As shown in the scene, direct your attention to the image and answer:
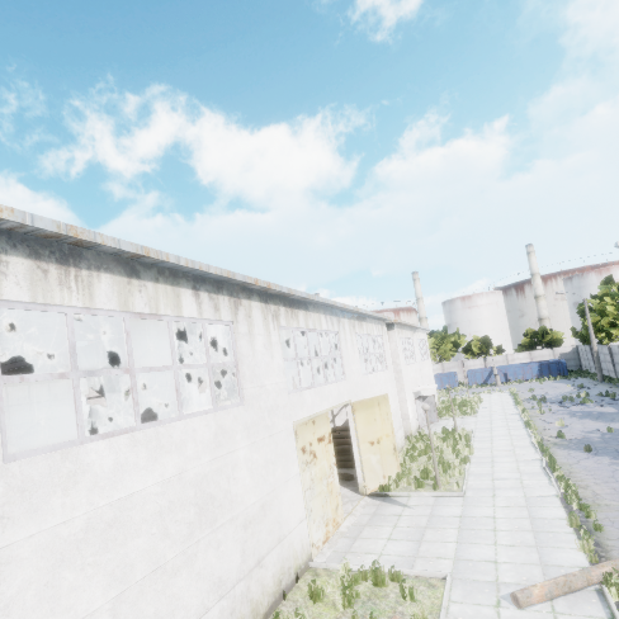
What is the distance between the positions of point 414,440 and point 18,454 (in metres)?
24.1

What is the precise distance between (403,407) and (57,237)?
2539cm

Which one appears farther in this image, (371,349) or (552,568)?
(371,349)

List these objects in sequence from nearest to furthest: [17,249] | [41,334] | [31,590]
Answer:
[31,590] < [17,249] < [41,334]

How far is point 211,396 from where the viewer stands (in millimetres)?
8754

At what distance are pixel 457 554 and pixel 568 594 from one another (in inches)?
109

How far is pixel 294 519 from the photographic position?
10.8m

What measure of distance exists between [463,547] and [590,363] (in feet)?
172

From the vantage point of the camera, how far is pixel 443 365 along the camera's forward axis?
2598 inches

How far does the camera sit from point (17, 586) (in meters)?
4.44

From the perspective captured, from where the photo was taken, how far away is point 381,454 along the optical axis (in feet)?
57.6

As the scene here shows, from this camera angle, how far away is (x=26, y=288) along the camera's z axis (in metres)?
5.43

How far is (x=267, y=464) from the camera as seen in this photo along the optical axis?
1007 centimetres

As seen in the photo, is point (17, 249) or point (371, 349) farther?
point (371, 349)

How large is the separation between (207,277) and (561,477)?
14.6 m

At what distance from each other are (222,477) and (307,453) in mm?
4363

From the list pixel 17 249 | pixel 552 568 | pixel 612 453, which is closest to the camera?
pixel 17 249

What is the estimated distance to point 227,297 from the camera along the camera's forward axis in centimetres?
1004

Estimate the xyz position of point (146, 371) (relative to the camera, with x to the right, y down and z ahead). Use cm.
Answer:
(-298, 115, 717)

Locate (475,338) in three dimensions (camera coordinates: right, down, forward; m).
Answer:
(26.11, 4.92, 65.98)

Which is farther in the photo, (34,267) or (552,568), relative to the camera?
(552,568)

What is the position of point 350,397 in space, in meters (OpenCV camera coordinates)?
(1.72, 3.83, 17.12)

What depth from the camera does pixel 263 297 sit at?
11749 millimetres
